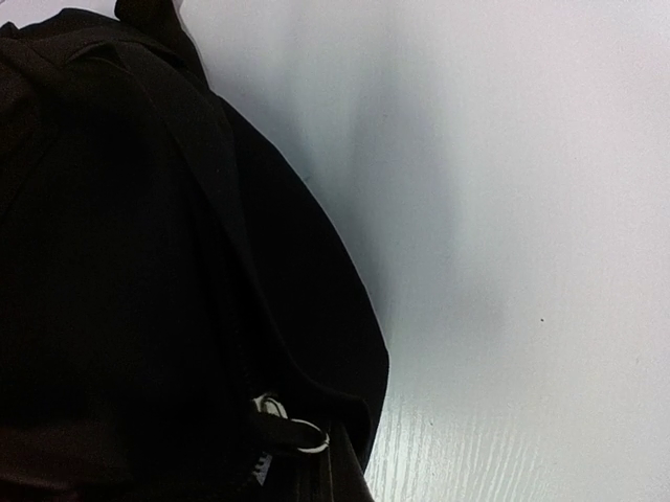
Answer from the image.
Depth to pixel (509, 448), please. Answer: Around 14.8 centimeters
Tell me the distance between the camera and pixel (163, 251). Answer: Around 13.8 centimeters
please estimate depth for pixel (172, 338) Answer: Around 13.5 centimeters
Let me check the distance from pixel (74, 202) to pixel (172, 338). Answer: Around 7.8 centimeters
Quick one: depth of pixel (150, 352)? Answer: Around 13.3 centimeters
What's the camera's distance to pixel (74, 202)? Answer: Around 13.6 centimeters
How far would I have to move to get from pixel (503, 470) to pixel (581, 377) in a straight line? Answer: Around 6.2 centimeters
